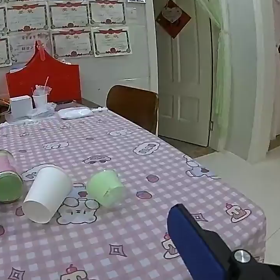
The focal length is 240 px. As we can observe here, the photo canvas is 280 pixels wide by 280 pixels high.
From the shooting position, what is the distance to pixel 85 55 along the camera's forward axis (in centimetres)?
149.2

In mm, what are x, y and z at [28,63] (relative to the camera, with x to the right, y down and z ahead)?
(-636, -461, 1243)

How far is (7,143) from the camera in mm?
694

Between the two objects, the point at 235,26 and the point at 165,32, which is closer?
the point at 235,26

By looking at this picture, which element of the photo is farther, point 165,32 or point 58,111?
point 165,32

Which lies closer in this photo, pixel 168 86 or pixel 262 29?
pixel 262 29

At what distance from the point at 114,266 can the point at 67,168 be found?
32.1cm

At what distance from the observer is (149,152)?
0.646 m

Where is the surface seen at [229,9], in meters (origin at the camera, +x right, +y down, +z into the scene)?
(0.977, -1.238, 2.016)

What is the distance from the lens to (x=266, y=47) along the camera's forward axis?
74.22 inches

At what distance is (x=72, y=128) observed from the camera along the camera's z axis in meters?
0.844

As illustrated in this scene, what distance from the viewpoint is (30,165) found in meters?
0.557

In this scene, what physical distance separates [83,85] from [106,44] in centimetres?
33.0

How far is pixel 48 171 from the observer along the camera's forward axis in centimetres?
39.6

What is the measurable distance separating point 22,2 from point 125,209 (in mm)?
1409

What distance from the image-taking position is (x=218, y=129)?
8.032 feet

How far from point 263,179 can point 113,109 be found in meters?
1.553
